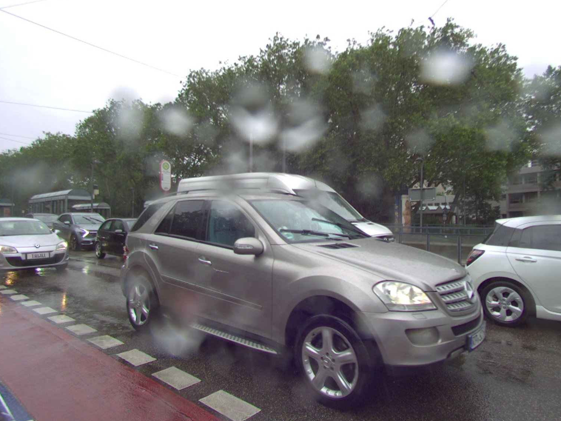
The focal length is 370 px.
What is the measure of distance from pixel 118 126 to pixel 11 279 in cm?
5688

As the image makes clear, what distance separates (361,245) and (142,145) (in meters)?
57.1

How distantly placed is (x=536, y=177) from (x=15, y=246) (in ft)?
217

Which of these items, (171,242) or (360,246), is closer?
(360,246)

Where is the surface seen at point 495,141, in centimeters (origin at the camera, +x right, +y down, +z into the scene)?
(1649, -510, 2789)

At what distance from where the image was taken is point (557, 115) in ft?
131

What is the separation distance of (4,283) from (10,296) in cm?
50

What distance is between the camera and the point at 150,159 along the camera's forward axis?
168 ft

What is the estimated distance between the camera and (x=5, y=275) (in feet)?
30.0

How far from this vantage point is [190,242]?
4071 millimetres

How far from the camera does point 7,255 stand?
9.02 m

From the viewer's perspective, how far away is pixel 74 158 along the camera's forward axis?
5924cm

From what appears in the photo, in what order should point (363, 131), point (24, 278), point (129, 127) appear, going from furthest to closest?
point (129, 127)
point (363, 131)
point (24, 278)

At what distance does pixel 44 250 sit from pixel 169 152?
35.4 meters

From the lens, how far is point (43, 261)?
31.4 ft

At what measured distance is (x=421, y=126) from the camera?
105ft

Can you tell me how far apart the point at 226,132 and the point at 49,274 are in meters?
41.8

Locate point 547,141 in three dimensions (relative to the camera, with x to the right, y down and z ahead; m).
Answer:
(29.66, -7.39, 40.25)

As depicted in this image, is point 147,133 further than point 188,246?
Yes

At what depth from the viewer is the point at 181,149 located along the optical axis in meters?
48.6

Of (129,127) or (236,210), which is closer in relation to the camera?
(236,210)

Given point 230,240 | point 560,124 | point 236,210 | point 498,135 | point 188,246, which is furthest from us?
point 560,124

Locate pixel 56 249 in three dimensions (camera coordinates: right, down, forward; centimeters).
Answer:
(-586, 98, 980)
